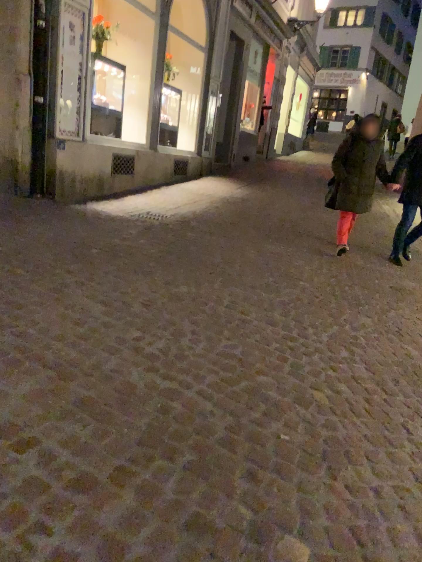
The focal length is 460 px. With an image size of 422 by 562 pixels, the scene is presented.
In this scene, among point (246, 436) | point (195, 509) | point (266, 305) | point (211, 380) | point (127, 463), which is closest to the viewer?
point (195, 509)

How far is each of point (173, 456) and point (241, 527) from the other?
371mm

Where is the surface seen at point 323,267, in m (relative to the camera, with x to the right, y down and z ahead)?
(1.17, -0.07, 4.83)

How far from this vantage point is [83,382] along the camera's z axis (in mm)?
2127

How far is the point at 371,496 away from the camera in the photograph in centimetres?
178

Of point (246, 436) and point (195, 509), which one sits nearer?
point (195, 509)

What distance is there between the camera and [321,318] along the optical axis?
11.4ft

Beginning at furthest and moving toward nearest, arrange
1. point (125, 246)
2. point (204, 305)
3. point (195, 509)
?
point (125, 246) → point (204, 305) → point (195, 509)

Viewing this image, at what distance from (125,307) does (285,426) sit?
1.38 metres

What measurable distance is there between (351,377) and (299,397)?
1.59ft

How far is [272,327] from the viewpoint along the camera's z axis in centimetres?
314

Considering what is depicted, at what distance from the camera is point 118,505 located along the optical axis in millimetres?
1501

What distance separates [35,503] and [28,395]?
23.3 inches

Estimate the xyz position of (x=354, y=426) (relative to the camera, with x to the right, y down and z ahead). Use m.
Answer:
(0.68, 0.72, 2.21)

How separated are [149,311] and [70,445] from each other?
1.38 metres

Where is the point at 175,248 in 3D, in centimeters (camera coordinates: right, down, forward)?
(-34, -26, 457)

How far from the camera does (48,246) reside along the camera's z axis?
13.2ft

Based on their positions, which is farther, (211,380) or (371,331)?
(371,331)

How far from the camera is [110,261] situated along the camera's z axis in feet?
12.7

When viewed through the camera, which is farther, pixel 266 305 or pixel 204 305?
pixel 266 305

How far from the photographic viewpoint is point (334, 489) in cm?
177

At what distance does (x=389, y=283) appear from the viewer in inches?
184

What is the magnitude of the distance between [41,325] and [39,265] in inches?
41.5
